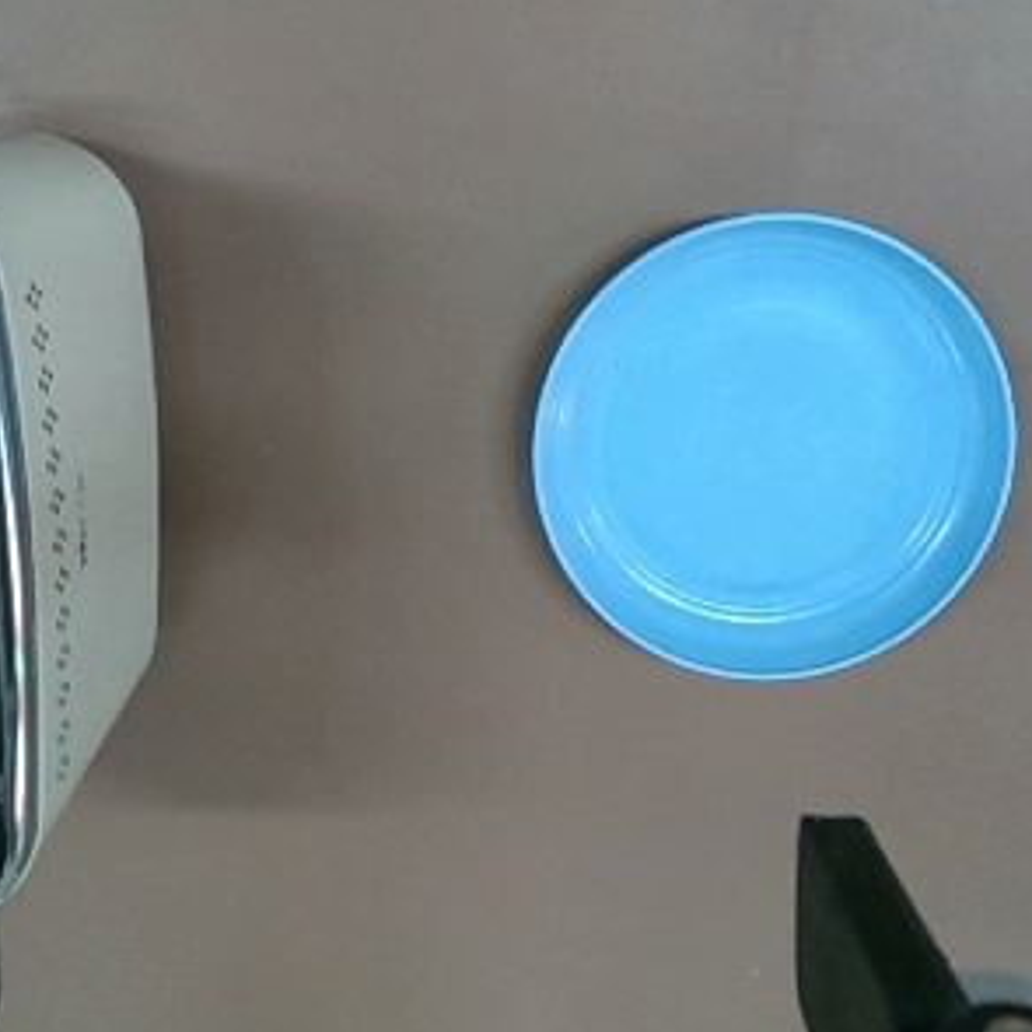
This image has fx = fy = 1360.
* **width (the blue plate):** 19.8 centimeters.
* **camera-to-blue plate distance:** 57.1 centimeters.
